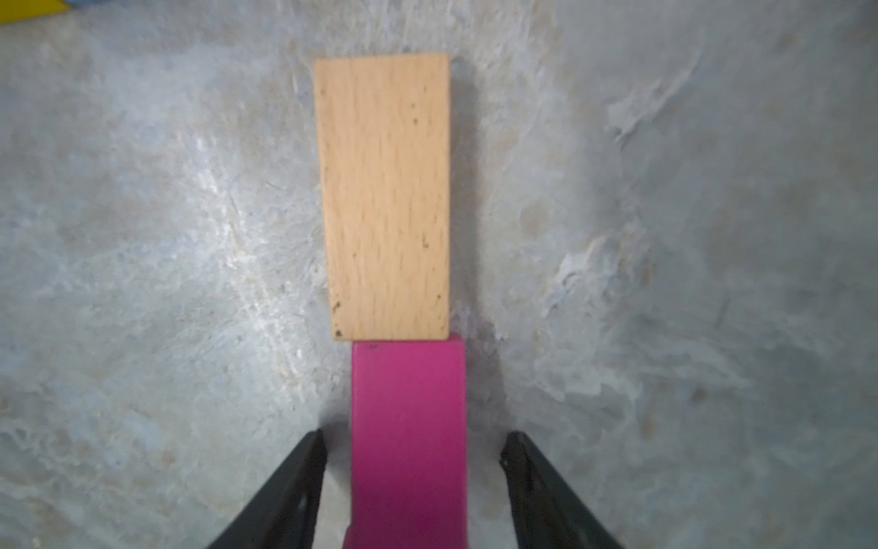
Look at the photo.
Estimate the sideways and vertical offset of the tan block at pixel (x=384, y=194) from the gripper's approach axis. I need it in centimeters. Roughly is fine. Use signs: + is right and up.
(-1, 7)
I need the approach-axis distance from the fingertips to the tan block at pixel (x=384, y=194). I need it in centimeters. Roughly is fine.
1
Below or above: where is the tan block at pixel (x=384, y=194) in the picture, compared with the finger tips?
above
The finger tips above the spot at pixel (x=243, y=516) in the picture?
yes
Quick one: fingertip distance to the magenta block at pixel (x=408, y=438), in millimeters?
21
